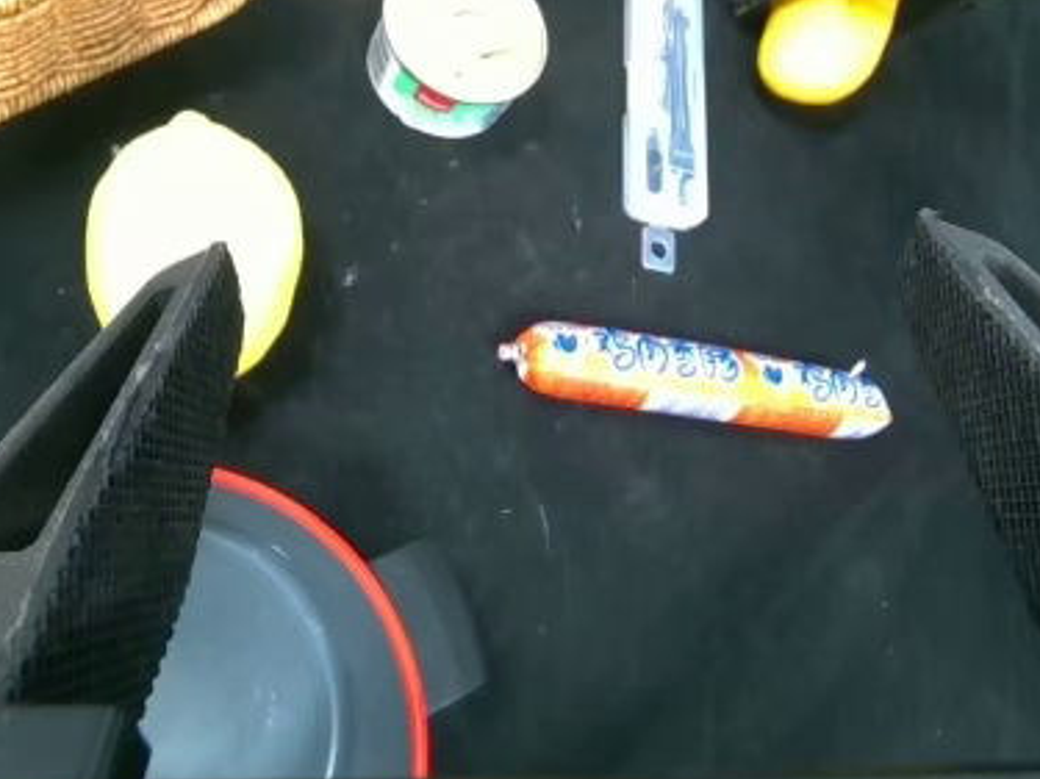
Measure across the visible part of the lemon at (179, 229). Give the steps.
Actual size ~ 6.3 cm
Edge pixels: (92, 197), (298, 273)
Size in the image = sqrt((298 - 92)**2 + (273 - 197)**2) = 220 px
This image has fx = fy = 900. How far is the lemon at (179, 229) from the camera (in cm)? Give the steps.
Depth = focal length * actual size / size in the image = 900 * 6.3 / 220 = 25.8 cm
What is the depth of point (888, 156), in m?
0.455
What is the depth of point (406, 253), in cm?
33.9
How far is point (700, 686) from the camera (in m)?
0.326
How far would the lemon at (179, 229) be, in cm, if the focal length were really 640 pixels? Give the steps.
Depth = focal length * actual size / size in the image = 640 * 6.3 / 220 = 18.3 cm
